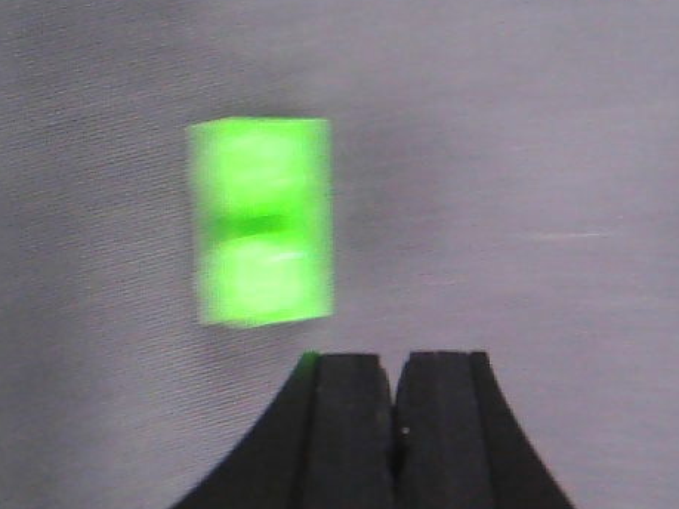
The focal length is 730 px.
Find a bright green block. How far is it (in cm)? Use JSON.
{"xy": [258, 167], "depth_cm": 20.1}
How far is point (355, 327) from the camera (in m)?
0.258
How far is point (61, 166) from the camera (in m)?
0.253
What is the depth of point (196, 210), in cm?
25.7
